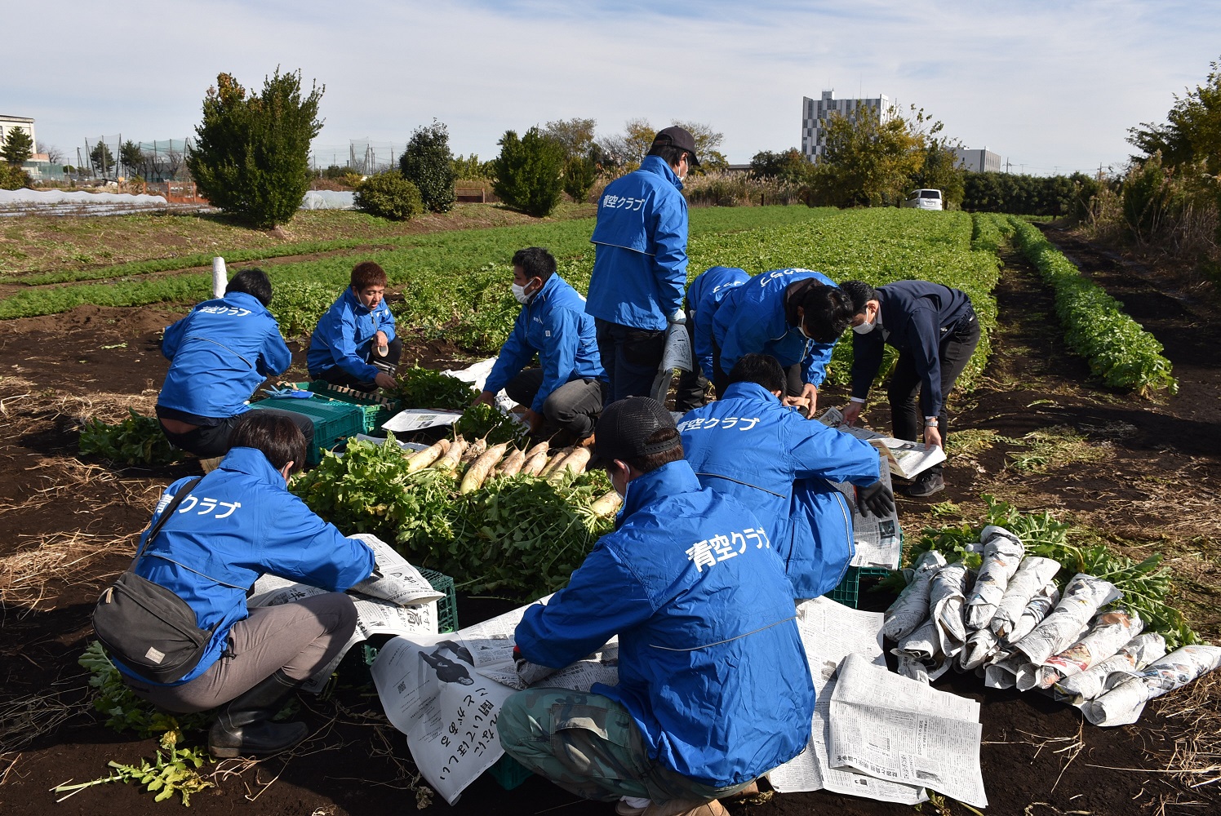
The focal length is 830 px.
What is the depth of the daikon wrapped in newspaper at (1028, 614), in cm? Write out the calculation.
Endpoints: (1057, 587), (1003, 644)
Physical size ≈ 37.2 cm
Apparent size = √((1057 - 1003)² + (644 - 587)²) = 79 px
Depth = focal length × physical size / apparent size = 830 × 37.2 / 79 = 390.8 cm
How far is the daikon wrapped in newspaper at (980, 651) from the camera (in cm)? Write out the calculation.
Endpoints: (958, 664), (996, 637)
Physical size ≈ 21.1 cm
Apparent size = √((996 - 958)² + (664 - 637)²) = 47 px
Depth = focal length × physical size / apparent size = 830 × 21.1 / 47 = 372.6 cm
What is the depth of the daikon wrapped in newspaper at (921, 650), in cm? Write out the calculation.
Endpoints: (898, 668), (942, 636)
Physical size ≈ 24.7 cm
Apparent size = √((942 - 898)² + (668 - 636)²) = 54 px
Depth = focal length × physical size / apparent size = 830 × 24.7 / 54 = 379.6 cm
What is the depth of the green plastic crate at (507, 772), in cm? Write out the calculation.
Endpoints: (498, 759), (522, 784)
Physical size ≈ 12.8 cm
Apparent size = √((522 - 498)² + (784 - 759)²) = 35 px
Depth = focal length × physical size / apparent size = 830 × 12.8 / 35 = 303.5 cm
